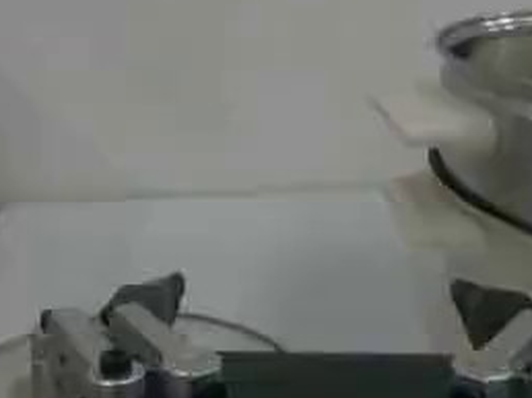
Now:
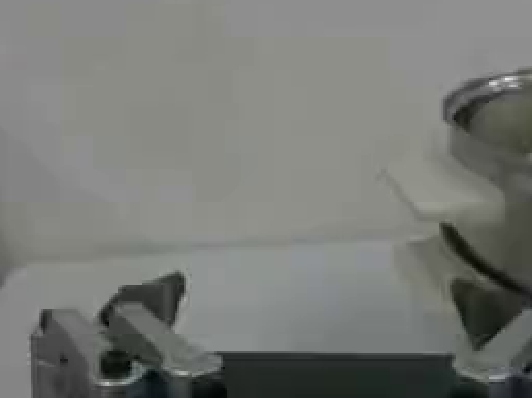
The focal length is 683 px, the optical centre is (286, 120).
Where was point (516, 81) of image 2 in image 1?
[512, 23]
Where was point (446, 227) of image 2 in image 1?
[435, 157]
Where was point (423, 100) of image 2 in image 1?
[418, 49]
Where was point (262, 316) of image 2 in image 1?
[249, 258]
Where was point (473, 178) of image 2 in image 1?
[464, 105]
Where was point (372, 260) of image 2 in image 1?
[361, 209]
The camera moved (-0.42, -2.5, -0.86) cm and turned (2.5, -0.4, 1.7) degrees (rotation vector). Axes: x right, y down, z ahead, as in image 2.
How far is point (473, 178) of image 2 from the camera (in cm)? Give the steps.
Same point in image 1: (464, 105)
Lens distortion: small
Without the rotation = (464, 105) rotated by (-2.5, 0.4, -1.7) degrees = (469, 129)
Shift in y = 129 − 178 = -49 px
Pixels from centre = 129 − 120 = 9 px
Depth = (focal length × move down − pixels from centre × move ahead) ÷ shift = (683 × (-2.5) − 9 × (-0.86)) ÷ (-49) = (-1707.5 − (-7.74)) ÷ (-49) = -1699.76 ÷ (-49) = 34.7 cm
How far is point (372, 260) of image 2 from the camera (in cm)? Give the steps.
Same point in image 1: (361, 209)
Lens distortion: small
Without the rotation = (361, 209) rotated by (-2.5, 0.4, -1.7) degrees = (369, 237)
Shift in y = 237 − 260 = -23 px
Pixels from centre = 237 − 120 = 117 px
Depth = (focal length × move down − pixels from centre × move ahead) ÷ shift = (683 × (-2.5) − 117 × (-0.86)) ÷ (-23) = (-1707.5 − (-100.62)) ÷ (-23) = -1606.88 ÷ (-23) = 69.9 cm
